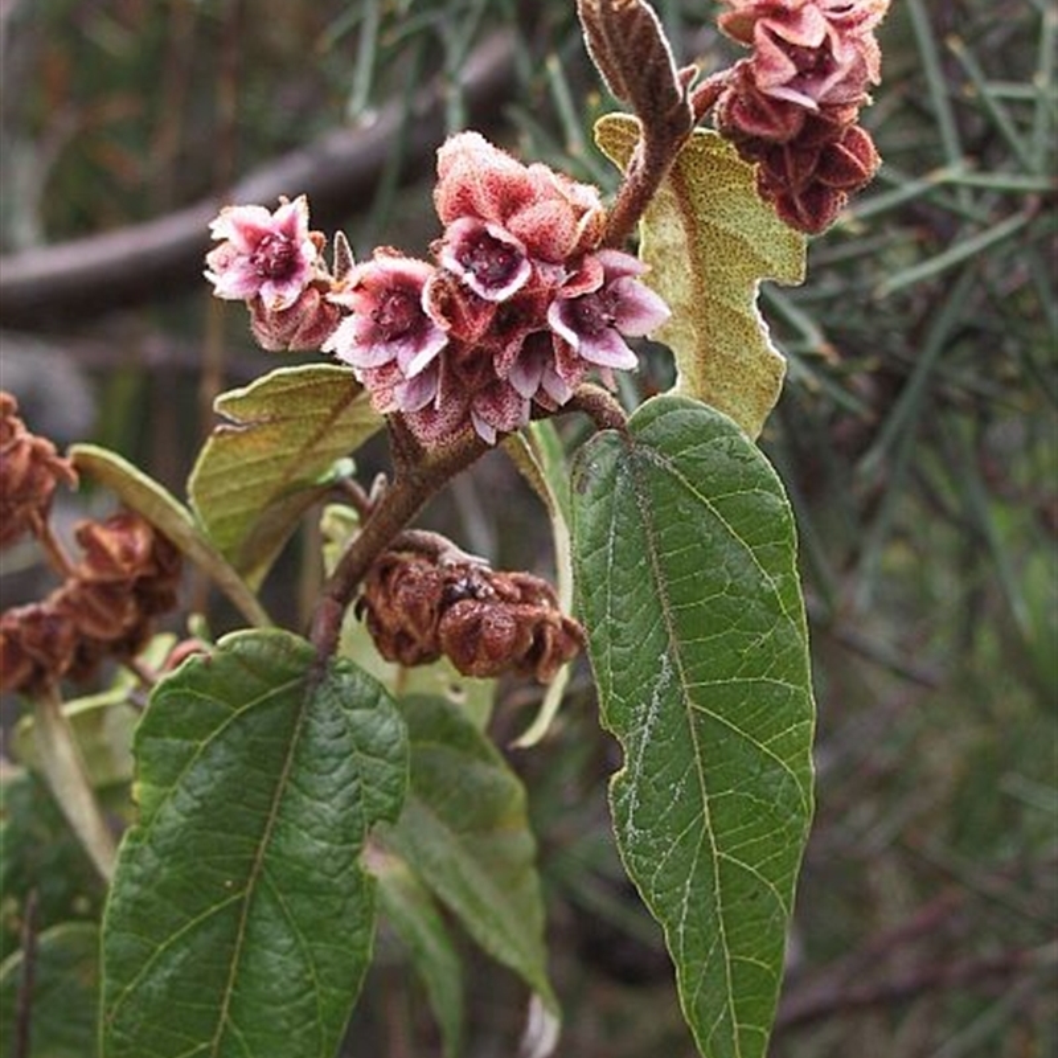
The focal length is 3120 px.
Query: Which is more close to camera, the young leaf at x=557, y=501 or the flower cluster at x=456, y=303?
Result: the flower cluster
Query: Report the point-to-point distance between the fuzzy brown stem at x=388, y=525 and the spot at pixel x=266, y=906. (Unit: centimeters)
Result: approximately 4.6 cm
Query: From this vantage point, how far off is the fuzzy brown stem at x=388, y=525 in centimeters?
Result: approximately 36.0 cm
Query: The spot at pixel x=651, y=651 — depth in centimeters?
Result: approximately 33.7 cm
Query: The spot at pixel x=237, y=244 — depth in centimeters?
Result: approximately 33.7 cm
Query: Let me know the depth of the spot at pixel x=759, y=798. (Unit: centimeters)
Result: approximately 33.7 cm
